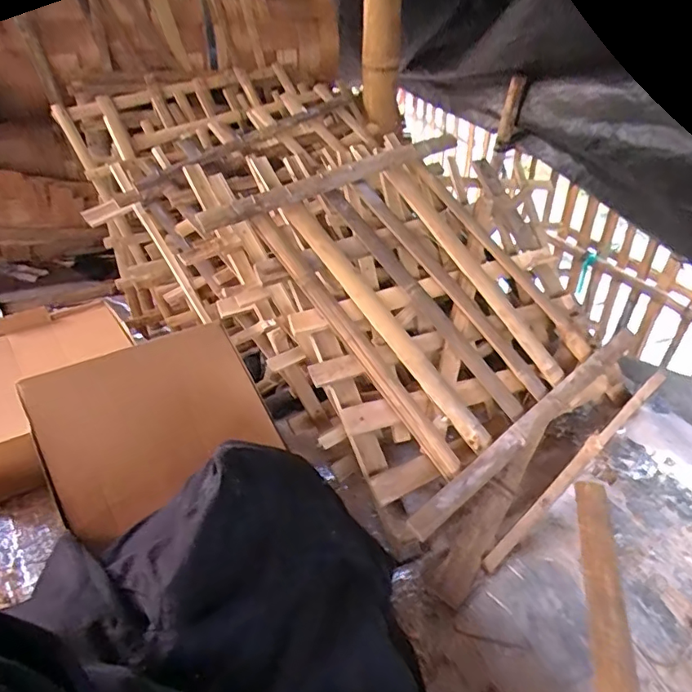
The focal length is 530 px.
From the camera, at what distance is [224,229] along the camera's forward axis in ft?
2.603

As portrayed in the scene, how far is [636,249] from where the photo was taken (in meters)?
1.611

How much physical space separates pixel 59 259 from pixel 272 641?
3.340 feet

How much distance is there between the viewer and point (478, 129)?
2.057 metres

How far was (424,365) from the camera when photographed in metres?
0.751

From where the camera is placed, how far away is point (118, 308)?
1.041 metres

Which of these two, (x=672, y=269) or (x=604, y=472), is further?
(x=672, y=269)

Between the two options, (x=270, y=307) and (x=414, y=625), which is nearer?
(x=414, y=625)

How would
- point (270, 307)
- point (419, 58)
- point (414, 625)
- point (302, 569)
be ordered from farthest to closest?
point (419, 58), point (270, 307), point (414, 625), point (302, 569)

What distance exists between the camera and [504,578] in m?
0.644

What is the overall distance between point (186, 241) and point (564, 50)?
1.326 metres

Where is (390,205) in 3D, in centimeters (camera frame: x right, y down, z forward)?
(7.7, -24.3, 90.8)

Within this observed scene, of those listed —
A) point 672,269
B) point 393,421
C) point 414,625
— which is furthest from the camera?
point 672,269

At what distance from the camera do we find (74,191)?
1.003 m

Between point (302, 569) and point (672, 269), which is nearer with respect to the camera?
point (302, 569)

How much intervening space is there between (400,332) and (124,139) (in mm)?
775

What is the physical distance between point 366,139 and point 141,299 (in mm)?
578

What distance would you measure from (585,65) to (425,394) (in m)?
1.327

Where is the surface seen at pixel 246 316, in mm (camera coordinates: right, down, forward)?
(-162, -49, 858)

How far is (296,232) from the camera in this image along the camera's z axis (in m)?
0.800

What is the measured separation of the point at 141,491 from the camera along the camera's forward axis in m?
0.620

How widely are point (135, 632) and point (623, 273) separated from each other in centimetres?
170.5

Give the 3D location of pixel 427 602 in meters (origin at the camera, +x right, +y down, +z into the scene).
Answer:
(0.097, 0.305, 0.625)
